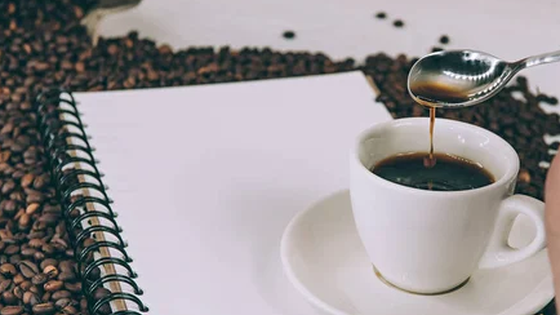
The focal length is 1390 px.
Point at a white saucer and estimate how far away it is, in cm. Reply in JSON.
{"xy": [391, 309], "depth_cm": 59.3}
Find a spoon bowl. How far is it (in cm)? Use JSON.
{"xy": [457, 78], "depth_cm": 61.1}
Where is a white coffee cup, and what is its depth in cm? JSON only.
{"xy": [438, 218], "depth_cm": 57.0}
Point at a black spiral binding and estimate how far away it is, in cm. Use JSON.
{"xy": [90, 225], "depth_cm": 64.7}
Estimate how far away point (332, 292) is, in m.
0.595
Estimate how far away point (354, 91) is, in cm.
79.3
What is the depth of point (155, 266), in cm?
61.6
